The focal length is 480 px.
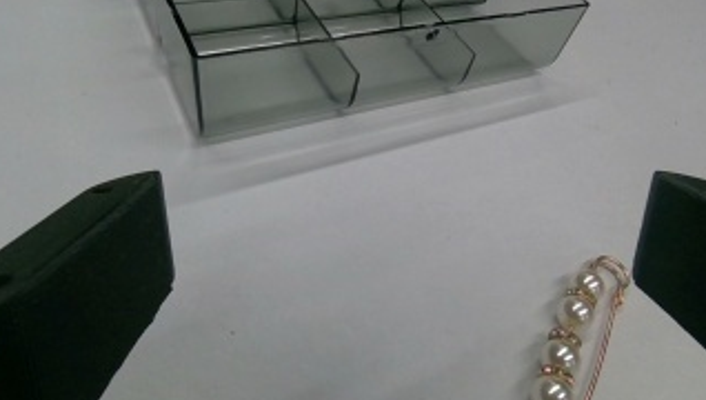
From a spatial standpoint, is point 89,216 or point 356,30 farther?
point 356,30

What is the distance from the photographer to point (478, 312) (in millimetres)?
161

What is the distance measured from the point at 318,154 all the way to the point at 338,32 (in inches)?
3.16

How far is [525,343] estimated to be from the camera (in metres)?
0.157

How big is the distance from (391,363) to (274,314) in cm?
3.9

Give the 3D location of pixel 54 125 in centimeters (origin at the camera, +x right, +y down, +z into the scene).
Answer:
(-11.0, -2.8, 18.1)

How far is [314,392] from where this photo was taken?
0.452 feet

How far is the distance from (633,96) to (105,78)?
0.259m

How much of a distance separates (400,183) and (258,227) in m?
0.059

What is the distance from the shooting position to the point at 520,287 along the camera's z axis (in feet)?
0.559

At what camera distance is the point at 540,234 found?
0.612 feet

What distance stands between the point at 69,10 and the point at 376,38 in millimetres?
149

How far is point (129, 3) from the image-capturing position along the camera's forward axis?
23.3cm

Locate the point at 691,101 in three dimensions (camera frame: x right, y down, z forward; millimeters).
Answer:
(190, -55, 259)

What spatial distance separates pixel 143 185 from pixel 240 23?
168 millimetres

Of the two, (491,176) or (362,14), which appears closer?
(491,176)

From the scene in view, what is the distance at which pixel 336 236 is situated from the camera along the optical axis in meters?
0.171

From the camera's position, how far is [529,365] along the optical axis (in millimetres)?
152

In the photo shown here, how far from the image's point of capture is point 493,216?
0.188 meters

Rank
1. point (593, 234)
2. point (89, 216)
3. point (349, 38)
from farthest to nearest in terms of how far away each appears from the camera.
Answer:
point (593, 234) → point (349, 38) → point (89, 216)

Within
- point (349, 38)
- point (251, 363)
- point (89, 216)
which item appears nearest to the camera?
point (89, 216)

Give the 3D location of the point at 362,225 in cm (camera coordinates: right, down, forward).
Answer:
(0.4, 0.9, 17.6)

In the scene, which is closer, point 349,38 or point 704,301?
point 704,301
